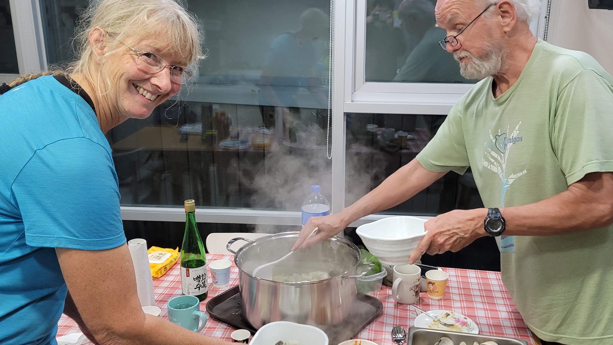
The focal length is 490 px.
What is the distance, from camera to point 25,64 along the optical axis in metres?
3.11

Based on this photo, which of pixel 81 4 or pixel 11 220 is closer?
pixel 11 220

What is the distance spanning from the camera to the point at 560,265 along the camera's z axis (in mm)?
1346

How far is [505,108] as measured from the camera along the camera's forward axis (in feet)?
4.62

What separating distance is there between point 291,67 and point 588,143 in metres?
2.11

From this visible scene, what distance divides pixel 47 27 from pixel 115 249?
2.83 m

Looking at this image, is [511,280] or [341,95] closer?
[511,280]

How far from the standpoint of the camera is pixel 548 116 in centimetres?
130

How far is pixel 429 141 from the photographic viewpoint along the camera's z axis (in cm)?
297

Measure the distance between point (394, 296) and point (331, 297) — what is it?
14.4 inches

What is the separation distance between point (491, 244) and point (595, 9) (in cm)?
154

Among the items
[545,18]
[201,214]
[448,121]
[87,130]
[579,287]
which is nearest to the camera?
[87,130]

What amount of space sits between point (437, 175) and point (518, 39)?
1.89ft

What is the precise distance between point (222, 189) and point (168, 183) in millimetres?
399

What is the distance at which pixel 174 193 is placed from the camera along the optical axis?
3.50 metres

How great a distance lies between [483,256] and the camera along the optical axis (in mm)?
3120

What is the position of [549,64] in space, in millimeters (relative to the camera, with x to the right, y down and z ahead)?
(675, -302, 1328)

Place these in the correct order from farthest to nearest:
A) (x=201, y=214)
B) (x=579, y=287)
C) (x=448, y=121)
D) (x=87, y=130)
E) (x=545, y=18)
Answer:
(x=201, y=214) → (x=545, y=18) → (x=448, y=121) → (x=579, y=287) → (x=87, y=130)

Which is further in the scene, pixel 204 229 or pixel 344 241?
pixel 204 229

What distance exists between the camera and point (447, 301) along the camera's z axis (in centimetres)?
161

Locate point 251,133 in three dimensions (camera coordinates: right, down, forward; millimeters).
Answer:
(-355, -259, 3211)

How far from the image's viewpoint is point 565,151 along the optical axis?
1.24m

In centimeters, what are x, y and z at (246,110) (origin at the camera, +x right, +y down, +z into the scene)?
(-39, -40, 318)
